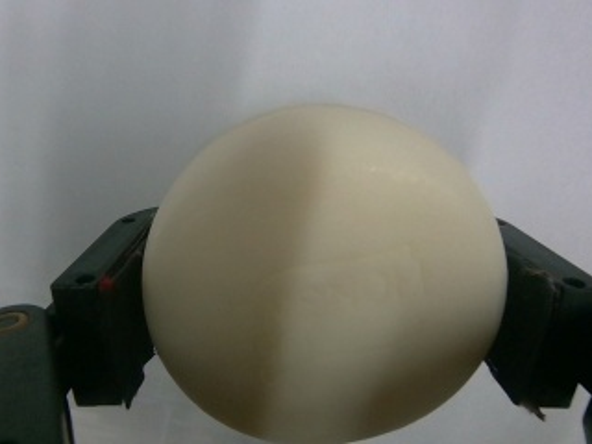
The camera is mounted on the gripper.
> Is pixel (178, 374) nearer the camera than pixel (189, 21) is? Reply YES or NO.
YES.
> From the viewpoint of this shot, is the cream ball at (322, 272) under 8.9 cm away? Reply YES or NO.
YES.
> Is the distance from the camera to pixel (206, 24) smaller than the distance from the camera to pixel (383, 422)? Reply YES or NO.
NO.
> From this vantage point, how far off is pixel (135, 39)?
Roughly 10.0 cm.
